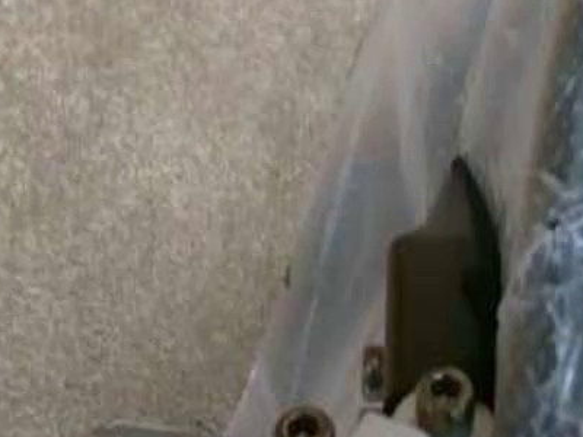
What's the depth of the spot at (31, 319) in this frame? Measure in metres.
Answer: About 0.410 metres from the camera.
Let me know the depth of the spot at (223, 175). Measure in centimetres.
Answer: Estimated at 46.7 centimetres.
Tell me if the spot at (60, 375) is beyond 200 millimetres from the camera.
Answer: yep
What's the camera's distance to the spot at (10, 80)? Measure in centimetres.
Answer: Around 45.6 centimetres.
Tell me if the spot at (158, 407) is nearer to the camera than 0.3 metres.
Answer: nope
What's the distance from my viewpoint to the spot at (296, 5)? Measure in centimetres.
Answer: It's roughly 52.9 centimetres from the lens.
